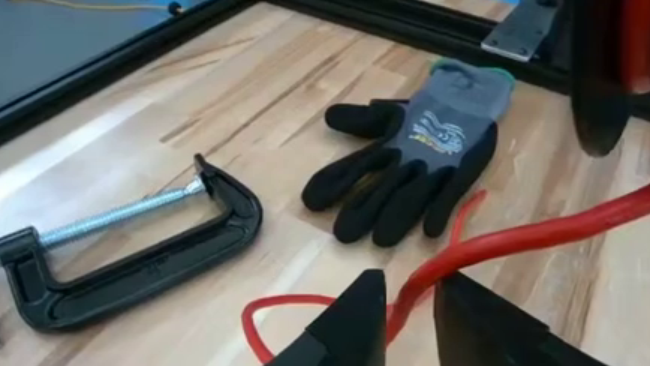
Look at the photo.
Check whether the distance from the camera to pixel <107, 96> exceeds 0.2 m.
=> yes
Depth estimate for pixel <331, 5>, please. Measure in m. Answer in a sentence.
=> That's 0.571 m.
does pixel <468, 108> exceed 0.6 m in distance from the camera
=> no
How far back from the lens is pixel <44, 228> (m)? Answer in a sentence.
=> That's 0.338 m.
Does the gap between the lens and pixel <9, 116> exceed 0.75 m?
=> no
Depth comparison between pixel <45, 26> and pixel <474, 12>: which is farther? Answer in a sentence.
=> I think pixel <45, 26>.
Quick check: how far is pixel <107, 96> from pixel <468, 108> (m)? Tell me briefly.
=> Straight line: 0.324 m.
